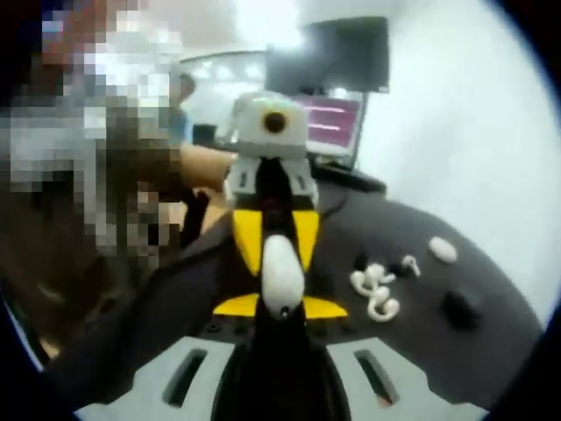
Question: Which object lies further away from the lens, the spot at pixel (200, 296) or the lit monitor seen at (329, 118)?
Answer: lit monitor seen at (329, 118)

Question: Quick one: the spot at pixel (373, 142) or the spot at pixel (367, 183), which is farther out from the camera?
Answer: spot at pixel (373, 142)

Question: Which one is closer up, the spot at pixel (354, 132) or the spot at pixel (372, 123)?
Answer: spot at pixel (354, 132)

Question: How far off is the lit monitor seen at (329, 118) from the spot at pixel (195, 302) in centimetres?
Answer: 77.1

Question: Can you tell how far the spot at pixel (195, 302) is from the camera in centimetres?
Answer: 10.5

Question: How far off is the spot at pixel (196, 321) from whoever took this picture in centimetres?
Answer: 9.1

